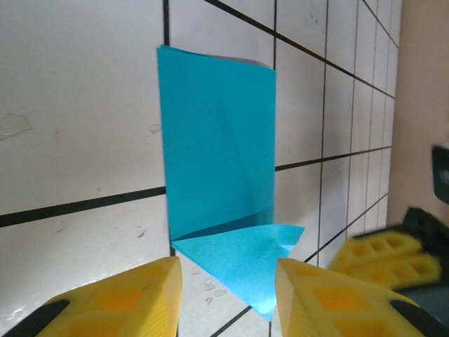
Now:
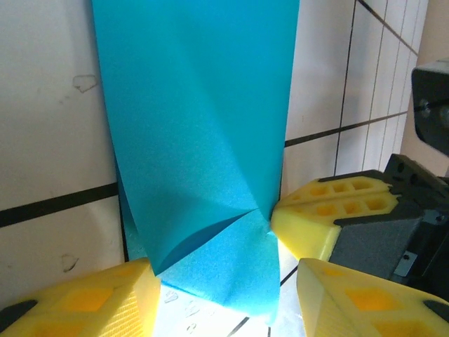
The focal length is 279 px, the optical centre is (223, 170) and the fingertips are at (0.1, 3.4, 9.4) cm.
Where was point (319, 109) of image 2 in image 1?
[302, 143]
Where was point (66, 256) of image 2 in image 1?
[139, 228]
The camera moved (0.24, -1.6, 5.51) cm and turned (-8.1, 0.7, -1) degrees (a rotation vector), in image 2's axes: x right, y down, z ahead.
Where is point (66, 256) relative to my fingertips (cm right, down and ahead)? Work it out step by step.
Same point in image 1: (139, 228)
Lens distortion: small
Without the rotation = (139, 228) rotated by (8.1, -0.7, 1) degrees = (136, 186)
Disparity in x = 136 - 66 = 70 px
Pixels from centre = 136 - 223 = -87 px
Depth = (focal length * move right - pixels from centre * move ahead) / disparity = (279 * 0.24 - (-87) * 5.51) / 70 = (66.96 - (-479.37)) / 70 = 546.33 / 70 = 7.8 cm
Right of the camera = (x - centre x) * depth / focal length = (66 - 223) * 7.8 / 279 = -4.4 cm
Down from the camera = (y - centre y) * depth / focal length = (256 - 170) * 7.8 / 279 = 2.4 cm
Offset = (right, down, depth) - fingertips = (-4.4, 2.4, 7.8) - (0.1, 3.4, 9.4) = (-4.5, -1.0, -1.6) cm
If I closed now, would that point be between the fingertips? maybe
